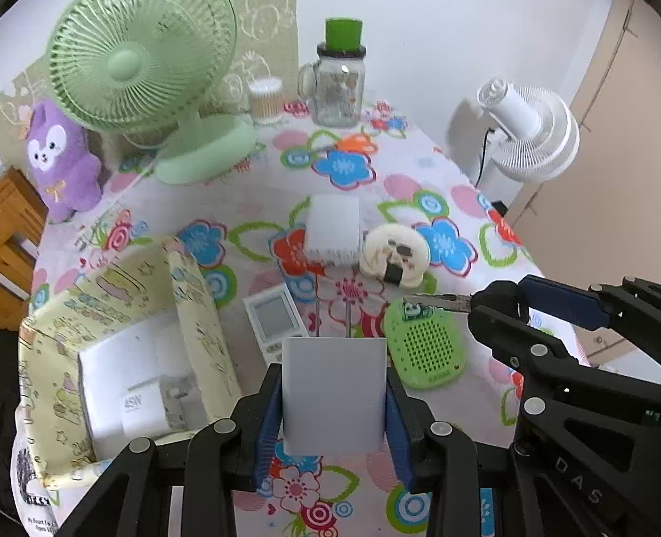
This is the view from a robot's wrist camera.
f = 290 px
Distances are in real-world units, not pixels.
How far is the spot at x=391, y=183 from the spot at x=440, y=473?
My estimate is 36.3 cm.
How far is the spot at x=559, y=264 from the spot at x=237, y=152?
My estimate is 138.8 cm.
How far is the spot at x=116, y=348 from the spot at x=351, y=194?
My estimate is 33.1 cm.
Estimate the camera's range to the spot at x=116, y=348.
That's 23.6 cm.
